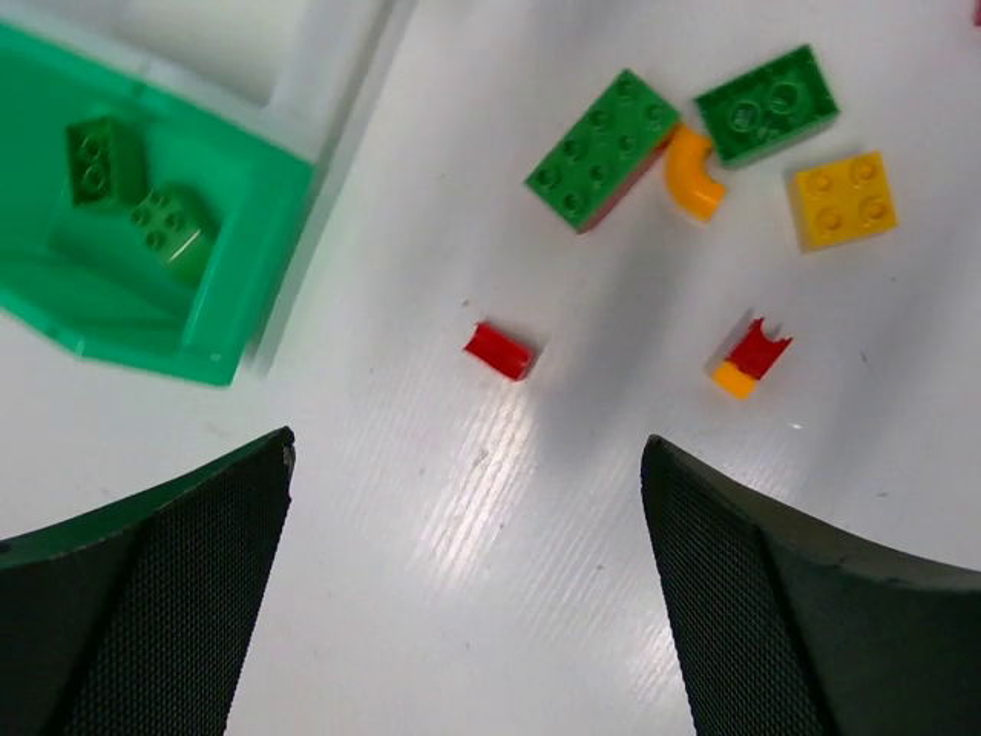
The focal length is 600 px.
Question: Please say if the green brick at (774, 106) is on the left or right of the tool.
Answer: Right, judging by the image.

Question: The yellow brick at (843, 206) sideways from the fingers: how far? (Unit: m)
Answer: Maybe 0.146 m to the right.

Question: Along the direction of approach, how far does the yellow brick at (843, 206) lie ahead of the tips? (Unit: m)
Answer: Approximately 0.123 m.

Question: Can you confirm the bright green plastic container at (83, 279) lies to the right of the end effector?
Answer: no

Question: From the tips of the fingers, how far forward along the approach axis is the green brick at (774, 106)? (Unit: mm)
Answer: 157 mm or so.

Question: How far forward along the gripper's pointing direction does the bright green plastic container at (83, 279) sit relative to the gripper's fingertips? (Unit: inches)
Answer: Close to 6.6 in.

